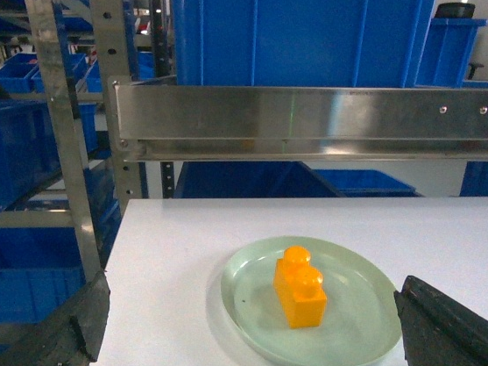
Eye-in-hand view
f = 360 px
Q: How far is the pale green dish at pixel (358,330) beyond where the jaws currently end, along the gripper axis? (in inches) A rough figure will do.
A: 6 inches
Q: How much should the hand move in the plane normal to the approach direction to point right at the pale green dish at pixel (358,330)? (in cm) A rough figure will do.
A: 12 centimeters right, 19 centimeters down
